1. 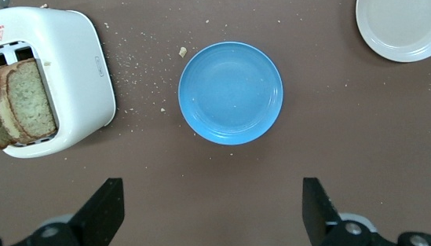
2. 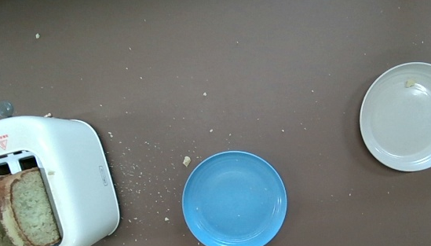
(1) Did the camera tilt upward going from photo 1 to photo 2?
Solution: yes
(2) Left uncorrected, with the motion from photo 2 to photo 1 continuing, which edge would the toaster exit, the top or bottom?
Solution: top
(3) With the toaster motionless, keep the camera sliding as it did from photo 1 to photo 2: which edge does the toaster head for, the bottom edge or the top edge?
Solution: the bottom edge
